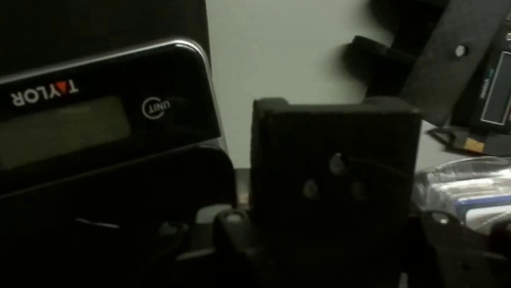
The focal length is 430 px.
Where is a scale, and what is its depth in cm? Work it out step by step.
Pixel: (9, 135)
Opposite edges: (35, 70), (61, 182)
Size in pixels = √((61 - 35)² + (182 - 70)²) = 115 px
Actual size ≈ 5.2 cm
Distance from the camera = focal length × actual size / size in pixels = 430 × 5.2 / 115 = 19.4 cm
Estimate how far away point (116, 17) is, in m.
0.198
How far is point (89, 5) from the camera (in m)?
0.195
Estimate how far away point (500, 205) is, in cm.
23.4
